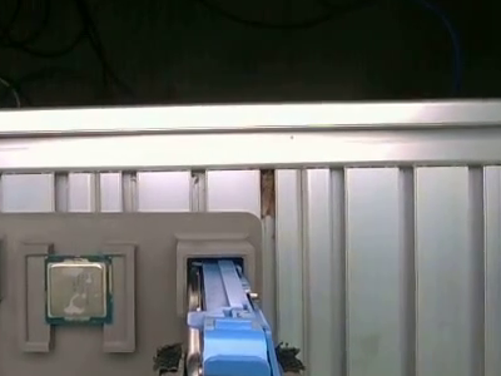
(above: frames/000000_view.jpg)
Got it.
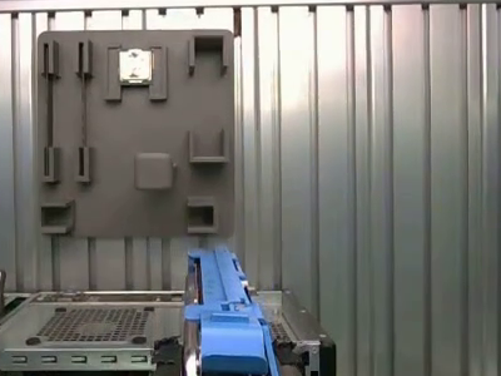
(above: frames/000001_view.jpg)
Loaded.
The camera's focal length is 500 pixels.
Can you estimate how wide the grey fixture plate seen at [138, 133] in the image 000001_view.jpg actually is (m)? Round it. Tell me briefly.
0.20 m, roughly.
